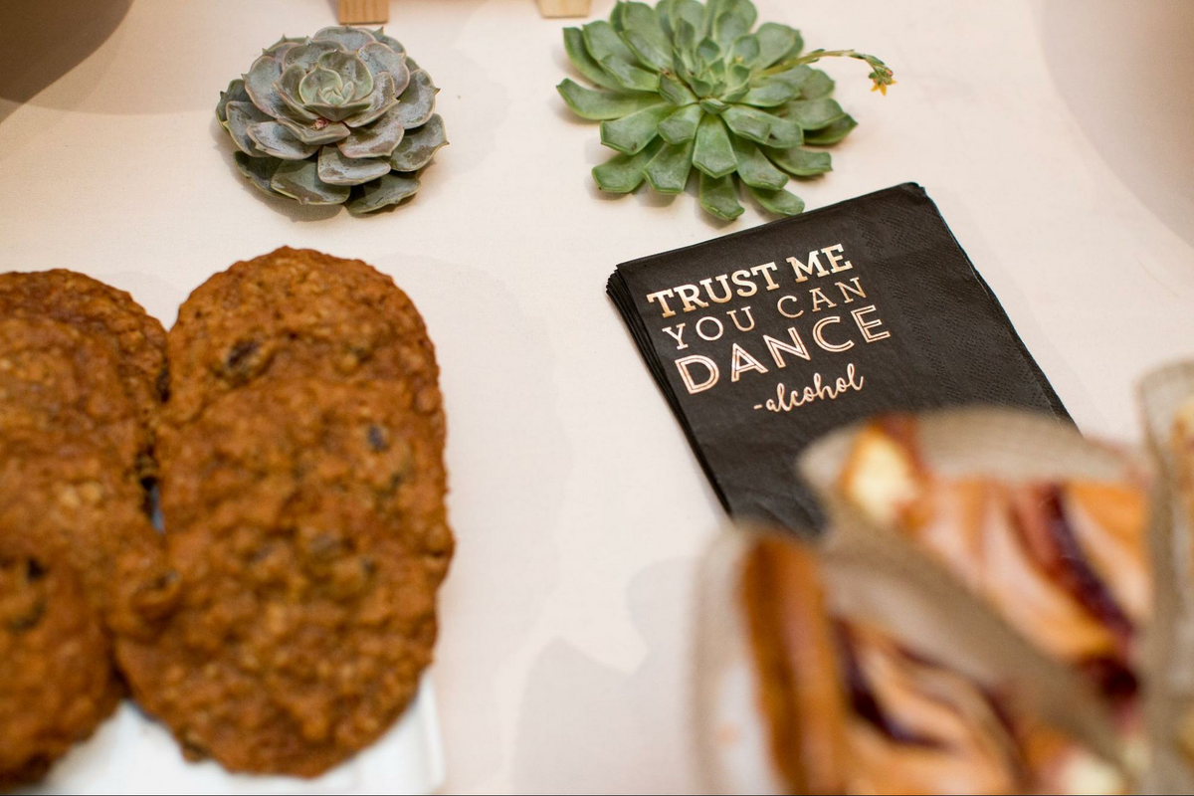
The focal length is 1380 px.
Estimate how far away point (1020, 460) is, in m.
0.373
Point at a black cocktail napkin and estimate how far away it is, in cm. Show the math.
Pixel: (818, 336)
Edge pixels: (650, 365), (1001, 308)
Apparent size = sqrt((1001 - 650)^2 + (365 - 308)^2) = 356 px
Real size ≈ 12.9 cm
Distance from the camera = focal length * real size / apparent size = 1380 * 12.9 / 356 = 50.0 cm
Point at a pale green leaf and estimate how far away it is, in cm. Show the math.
Pixel: (603, 101)
Edge pixels: (560, 96), (658, 103)
Apparent size = sqrt((658 - 560)^2 + (103 - 96)^2) = 98 px
Real size ≈ 3.9 cm
Distance from the camera = focal length * real size / apparent size = 1380 * 3.9 / 98 = 54.9 cm
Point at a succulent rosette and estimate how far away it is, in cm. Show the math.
Pixel: (333, 118)
Edge pixels: (216, 111), (443, 125)
Apparent size = sqrt((443 - 216)^2 + (125 - 111)^2) = 227 px
Real size ≈ 8.4 cm
Distance from the camera = focal length * real size / apparent size = 1380 * 8.4 / 227 = 51.1 cm
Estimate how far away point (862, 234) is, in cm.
52.7
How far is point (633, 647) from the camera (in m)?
0.441
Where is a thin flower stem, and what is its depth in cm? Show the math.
Pixel: (817, 55)
Edge pixels: (764, 70), (891, 71)
Apparent size = sqrt((891 - 764)^2 + (71 - 70)^2) = 127 px
Real size ≈ 5.1 cm
Distance from the camera = focal length * real size / apparent size = 1380 * 5.1 / 127 = 55.4 cm
